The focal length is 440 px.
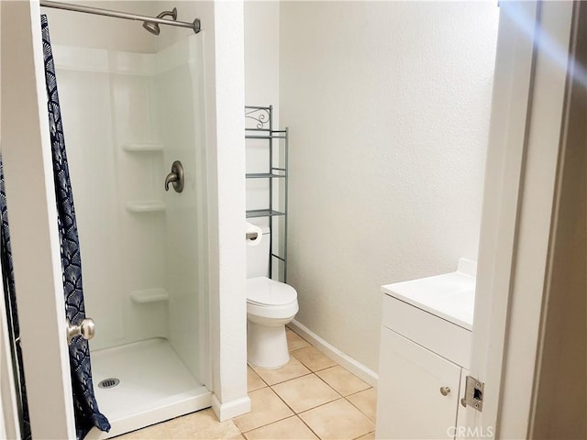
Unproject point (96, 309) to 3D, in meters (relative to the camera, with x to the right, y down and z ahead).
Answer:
(-1.17, 0.53, 2.62)

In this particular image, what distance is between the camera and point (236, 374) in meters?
2.08

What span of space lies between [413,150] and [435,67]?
363 mm

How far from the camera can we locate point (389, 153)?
7.02 feet

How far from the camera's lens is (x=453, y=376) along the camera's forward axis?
1.37 metres

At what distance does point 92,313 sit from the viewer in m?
2.60

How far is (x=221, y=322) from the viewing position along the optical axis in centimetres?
201

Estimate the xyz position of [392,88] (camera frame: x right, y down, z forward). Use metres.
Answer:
(0.47, -0.62, 2.09)

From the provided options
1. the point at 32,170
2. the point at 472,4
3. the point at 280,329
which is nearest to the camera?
the point at 32,170

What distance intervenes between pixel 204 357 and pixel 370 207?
3.67 ft

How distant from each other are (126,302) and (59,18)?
64.4 inches

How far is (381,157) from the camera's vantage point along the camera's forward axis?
86.1 inches

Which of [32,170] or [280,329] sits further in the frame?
[280,329]

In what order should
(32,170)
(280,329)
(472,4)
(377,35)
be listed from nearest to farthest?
(32,170)
(472,4)
(377,35)
(280,329)

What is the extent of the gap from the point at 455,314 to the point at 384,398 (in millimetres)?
500

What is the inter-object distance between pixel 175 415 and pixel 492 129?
1.95m

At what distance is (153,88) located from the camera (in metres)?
2.57

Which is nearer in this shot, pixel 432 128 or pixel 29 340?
pixel 29 340

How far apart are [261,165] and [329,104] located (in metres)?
0.71

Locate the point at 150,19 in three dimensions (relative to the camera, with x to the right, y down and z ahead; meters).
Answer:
(-0.62, -0.87, 1.92)

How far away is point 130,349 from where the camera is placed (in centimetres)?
263

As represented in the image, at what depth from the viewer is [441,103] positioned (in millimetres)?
1853
